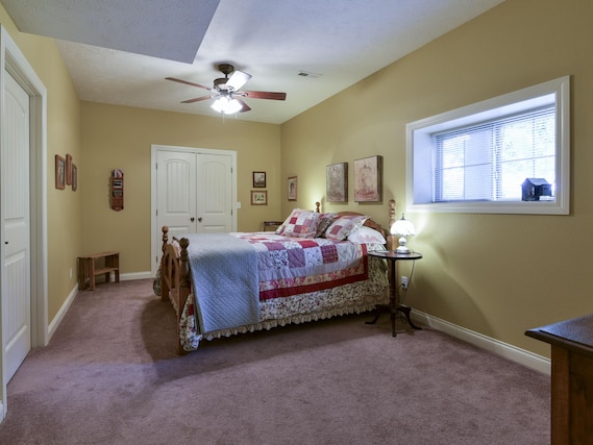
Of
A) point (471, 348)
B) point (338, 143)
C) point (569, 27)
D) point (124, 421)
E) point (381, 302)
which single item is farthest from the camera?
point (338, 143)

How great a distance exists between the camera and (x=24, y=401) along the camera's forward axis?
78.0 inches

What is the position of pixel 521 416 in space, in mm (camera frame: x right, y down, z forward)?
(1219, 1050, 1823)

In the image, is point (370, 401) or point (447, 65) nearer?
point (370, 401)

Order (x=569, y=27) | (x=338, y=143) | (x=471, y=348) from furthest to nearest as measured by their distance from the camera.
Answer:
(x=338, y=143) > (x=471, y=348) > (x=569, y=27)

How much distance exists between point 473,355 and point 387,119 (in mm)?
2431

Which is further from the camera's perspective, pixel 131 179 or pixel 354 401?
pixel 131 179

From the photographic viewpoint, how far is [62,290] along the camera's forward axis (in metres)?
3.50

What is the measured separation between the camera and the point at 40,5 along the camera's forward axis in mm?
1884

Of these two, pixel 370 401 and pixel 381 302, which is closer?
pixel 370 401

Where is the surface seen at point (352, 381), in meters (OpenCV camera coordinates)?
(0.37, 1.04, 2.20)

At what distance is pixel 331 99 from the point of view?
4.67m

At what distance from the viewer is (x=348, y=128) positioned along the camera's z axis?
4319mm

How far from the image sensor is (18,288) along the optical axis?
8.10ft

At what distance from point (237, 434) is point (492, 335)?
2084 mm

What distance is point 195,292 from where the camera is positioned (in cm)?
262

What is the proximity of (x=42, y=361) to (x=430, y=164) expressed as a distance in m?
3.72

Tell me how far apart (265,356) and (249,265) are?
74 centimetres

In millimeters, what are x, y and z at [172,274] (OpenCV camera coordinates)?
(-1255, 528, 3436)

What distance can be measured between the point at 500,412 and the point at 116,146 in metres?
5.47

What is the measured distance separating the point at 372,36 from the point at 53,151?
3086 mm

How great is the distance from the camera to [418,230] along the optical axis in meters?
3.34

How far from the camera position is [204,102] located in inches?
195
